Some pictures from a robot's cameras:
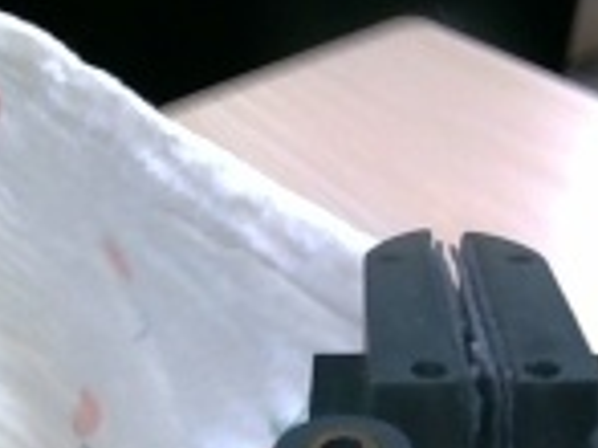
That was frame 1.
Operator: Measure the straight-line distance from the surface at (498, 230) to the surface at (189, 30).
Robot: 0.772 m
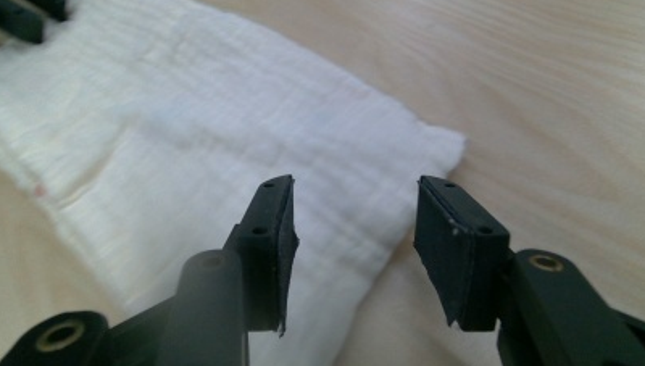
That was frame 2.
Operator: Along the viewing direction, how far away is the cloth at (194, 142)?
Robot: 0.167 m
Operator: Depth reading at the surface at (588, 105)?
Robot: 0.142 m
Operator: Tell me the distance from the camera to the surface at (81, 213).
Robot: 0.160 m
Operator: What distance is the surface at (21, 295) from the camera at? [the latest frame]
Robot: 0.147 m
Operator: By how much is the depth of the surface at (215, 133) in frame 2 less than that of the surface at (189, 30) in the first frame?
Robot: 1.043 m
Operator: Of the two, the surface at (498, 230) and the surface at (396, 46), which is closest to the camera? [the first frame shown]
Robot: the surface at (498, 230)
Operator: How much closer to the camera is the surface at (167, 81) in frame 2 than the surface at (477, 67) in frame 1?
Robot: 0.533 m
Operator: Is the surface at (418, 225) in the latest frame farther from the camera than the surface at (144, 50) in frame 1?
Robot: no
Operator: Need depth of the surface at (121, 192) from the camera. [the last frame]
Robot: 0.161 m
